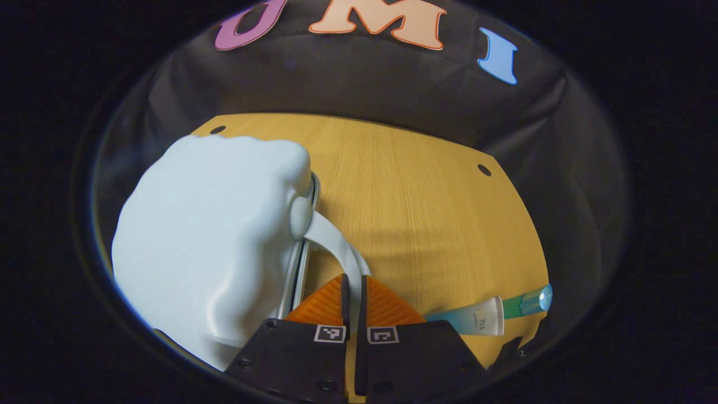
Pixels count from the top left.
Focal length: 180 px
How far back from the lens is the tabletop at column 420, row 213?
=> 30.9 centimeters
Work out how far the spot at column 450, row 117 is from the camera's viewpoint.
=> 44.1 centimeters
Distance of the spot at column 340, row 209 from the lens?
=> 29.0 centimeters
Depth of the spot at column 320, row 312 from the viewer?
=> 8.8 centimeters
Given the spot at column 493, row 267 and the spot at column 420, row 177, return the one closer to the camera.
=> the spot at column 493, row 267
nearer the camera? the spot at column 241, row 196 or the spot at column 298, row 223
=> the spot at column 241, row 196
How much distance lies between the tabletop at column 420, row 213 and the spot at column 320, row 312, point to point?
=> 26.5 centimeters
